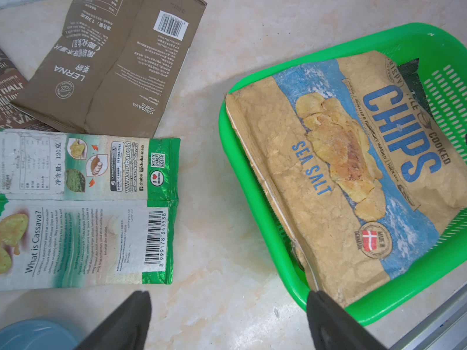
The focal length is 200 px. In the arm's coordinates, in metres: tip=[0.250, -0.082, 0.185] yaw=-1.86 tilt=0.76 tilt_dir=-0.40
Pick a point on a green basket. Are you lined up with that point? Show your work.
Green basket: pixel (429, 41)
Spot straight below the gripper: (209, 262)
Gap right in the image ≈ 0.308 m
Gap up in the image ≈ 0.281 m
Image right, in the arm's axes = (cos(yaw), sin(yaw)) = (cos(-1.86), sin(-1.86)) = (-0.285, -0.958)
Image up, in the arm's axes = (-sin(yaw), cos(yaw)) = (0.958, -0.285)
Move = gap right × image right + gap up × image up = 0.308 × (-0.285, -0.958) + 0.281 × (0.958, -0.285) = (0.181, -0.375) m
Goal = tip + move = (0.250, -0.082) + (0.181, -0.375) = (0.431, -0.457) m
Length of the move = √(0.181² + (-0.375)²) = 0.416 m
Lined up (within 0.02 m)? 0.416 ≥ 0.02, so no
